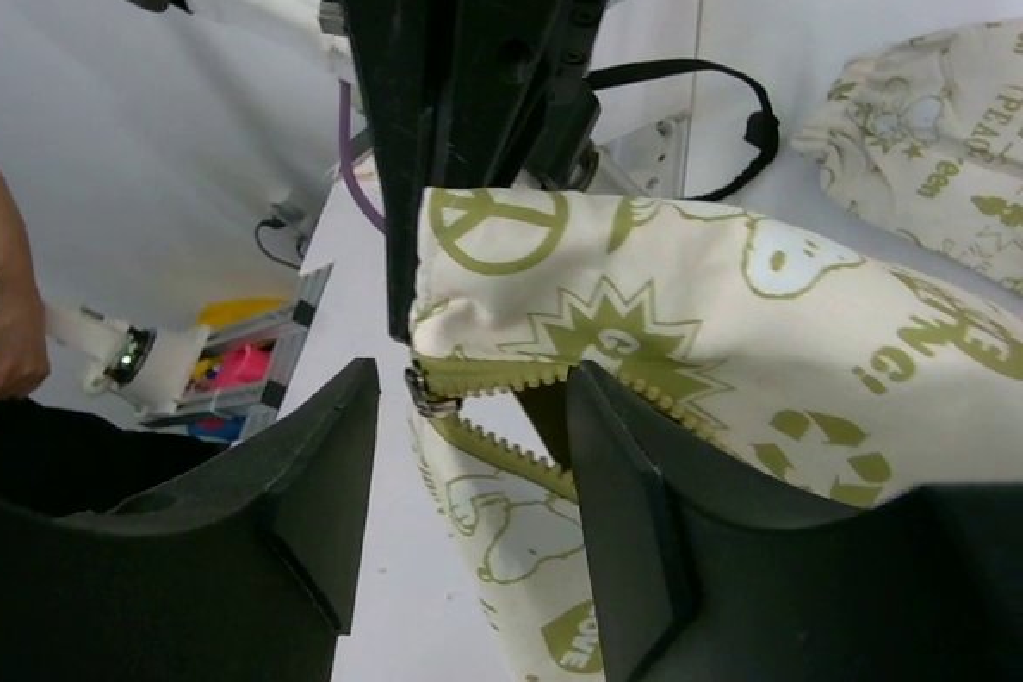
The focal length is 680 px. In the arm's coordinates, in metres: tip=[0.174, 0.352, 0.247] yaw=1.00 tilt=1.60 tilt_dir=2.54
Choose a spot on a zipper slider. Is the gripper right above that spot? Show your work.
Zipper slider: at (431, 407)
Going straight down, the gripper lands at: (886, 625)
Gap right in the picture ≈ -0.020 m
Gap up in the picture ≈ 0.004 m
Picture right, in the arm's axes = (cos(yaw), sin(yaw)) = (cos(1.00), sin(1.00)) = (0.540, 0.841)
Picture up, in the arm's axes = (-sin(yaw), cos(yaw)) = (-0.841, 0.540)
Move = gap right × picture right + gap up × picture up = -0.020 × (0.540, 0.841) + 0.004 × (-0.841, 0.540) = (-0.014, -0.015) m
Goal = tip + move = (0.174, 0.352) + (-0.014, -0.015) = (0.160, 0.337) m
Distance to move = √((-0.014)² + (-0.015)²) = 0.021 m
Lined up (within 0.02 m)? 0.021 ≥ 0.02, so no
